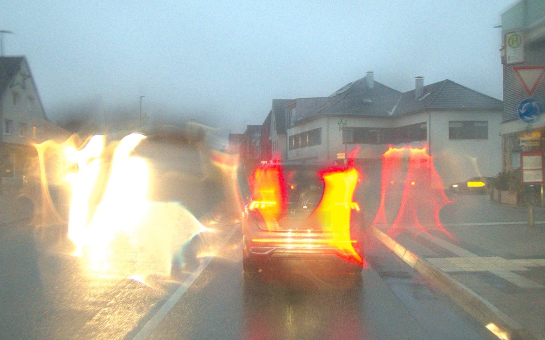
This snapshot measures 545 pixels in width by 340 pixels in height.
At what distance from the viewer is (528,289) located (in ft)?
21.4

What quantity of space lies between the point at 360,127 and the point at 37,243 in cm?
5152

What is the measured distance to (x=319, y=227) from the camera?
25.3 feet

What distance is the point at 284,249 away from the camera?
765 centimetres

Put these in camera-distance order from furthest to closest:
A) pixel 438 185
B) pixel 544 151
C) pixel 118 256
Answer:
pixel 438 185
pixel 544 151
pixel 118 256

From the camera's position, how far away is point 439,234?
12.0 metres

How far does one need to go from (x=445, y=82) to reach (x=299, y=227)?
5243 cm

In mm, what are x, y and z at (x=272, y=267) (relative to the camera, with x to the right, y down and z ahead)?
(-3, 1246, 7591)

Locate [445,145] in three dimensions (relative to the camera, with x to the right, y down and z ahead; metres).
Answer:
(16.40, -2.25, 53.32)

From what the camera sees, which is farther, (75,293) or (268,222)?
(268,222)

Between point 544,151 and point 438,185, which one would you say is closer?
point 544,151

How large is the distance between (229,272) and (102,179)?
2081cm

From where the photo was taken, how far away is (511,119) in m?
13.4

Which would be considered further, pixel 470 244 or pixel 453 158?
pixel 453 158

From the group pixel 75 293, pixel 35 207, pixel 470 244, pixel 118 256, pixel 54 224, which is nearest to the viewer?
pixel 75 293

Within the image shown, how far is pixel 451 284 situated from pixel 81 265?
5456mm

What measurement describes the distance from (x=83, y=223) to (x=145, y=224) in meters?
1.57

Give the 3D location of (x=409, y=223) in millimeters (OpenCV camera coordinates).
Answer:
(3500, 1294, 14409)

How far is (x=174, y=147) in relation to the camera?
16.0 metres

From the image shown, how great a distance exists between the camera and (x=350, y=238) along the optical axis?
25.2 feet

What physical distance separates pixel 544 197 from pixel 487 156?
107ft

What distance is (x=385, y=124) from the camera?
200 feet

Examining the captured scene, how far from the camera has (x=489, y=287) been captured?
6.57 metres
